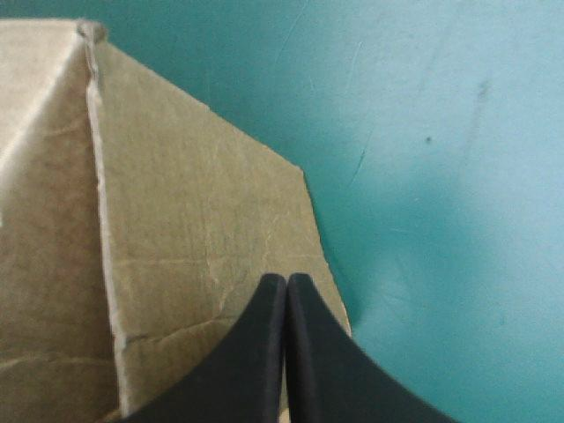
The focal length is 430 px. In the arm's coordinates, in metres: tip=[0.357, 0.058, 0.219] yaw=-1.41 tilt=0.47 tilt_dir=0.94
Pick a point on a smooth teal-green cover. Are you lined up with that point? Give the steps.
Smooth teal-green cover: at (418, 110)
Spot straight below the gripper: (363, 238)
Error right in the picture ≈ 0.029 m
Error up in the picture ≈ 0.074 m
Picture right, in the arm's axes = (cos(yaw), sin(yaw)) = (cos(-1.41), sin(-1.41)) = (0.160, -0.987)
Picture up, in the arm's axes = (-sin(yaw), cos(yaw)) = (0.987, 0.160)
Move = error right * picture right + error up * picture up = 0.029 * (0.160, -0.987) + 0.074 * (0.987, 0.160) = (0.078, -0.017) m
New position = tip + move = (0.357, 0.058) + (0.078, -0.017) = (0.435, 0.041) m
Distance to move = sqrt(0.078^2 + (-0.017)^2) = 0.080 m
Lined up (within 0.02 m)? 0.080 >= 0.02, so no
